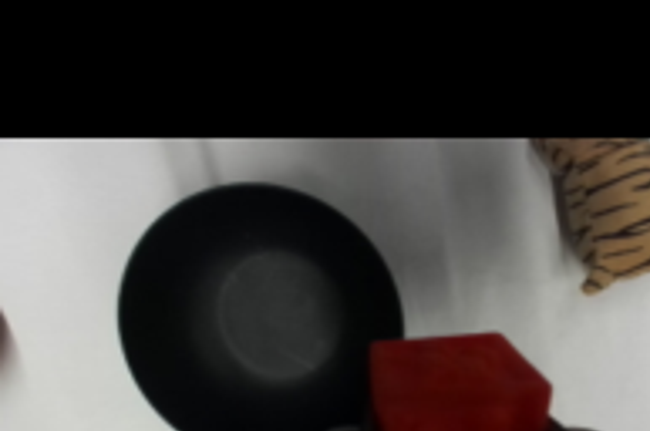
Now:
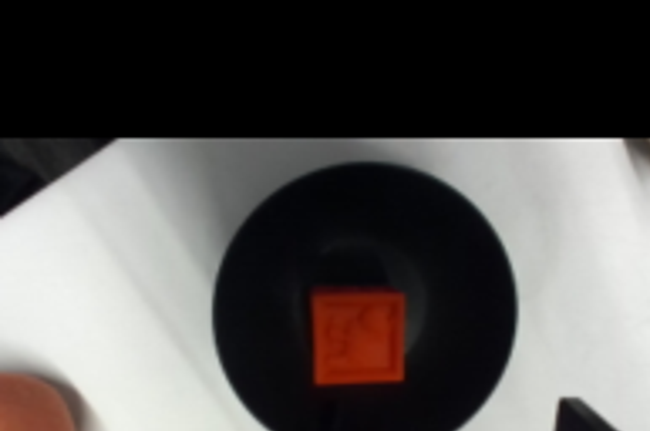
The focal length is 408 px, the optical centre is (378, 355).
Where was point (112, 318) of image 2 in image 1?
[53, 259]
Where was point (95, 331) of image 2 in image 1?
[35, 267]
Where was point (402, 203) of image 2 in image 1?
[329, 233]
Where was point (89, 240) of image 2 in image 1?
[49, 184]
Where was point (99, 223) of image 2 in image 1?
[62, 171]
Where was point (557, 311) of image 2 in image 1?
hidden
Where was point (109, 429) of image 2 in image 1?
[26, 358]
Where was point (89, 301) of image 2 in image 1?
[36, 238]
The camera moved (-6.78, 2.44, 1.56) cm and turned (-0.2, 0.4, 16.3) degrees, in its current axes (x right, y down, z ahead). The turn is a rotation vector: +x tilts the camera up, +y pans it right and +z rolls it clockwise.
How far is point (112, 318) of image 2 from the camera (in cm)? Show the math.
In image 1: (53, 259)
Lens distortion: small
Without the rotation = (53, 259) rotated by (0.2, -0.4, -16.3) degrees = (34, 353)
Disparity in x = 34 - 112 = -78 px
Pixels from centre = 34 - 378 = -344 px
Depth = (focal length * move right - pixels from centre * move ahead) / disparity = (408 * (-6.78) - (-344) * 1.56) / (-78) = (-2766.24 - (-536.64)) / (-78) = -2229.6 / (-78) = 28.6 cm
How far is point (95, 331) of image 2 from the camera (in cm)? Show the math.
In image 1: (35, 267)
Lens distortion: small
Without the rotation = (35, 267) rotated by (0.2, -0.4, -16.3) degrees = (19, 366)
Disparity in x = 19 - 95 = -76 px
Pixels from centre = 19 - 378 = -359 px
Depth = (focal length * move right - pixels from centre * move ahead) / disparity = (408 * (-6.78) - (-359) * 1.56) / (-76) = (-2766.24 - (-560.04)) / (-76) = -2206.2 / (-76) = 29.0 cm
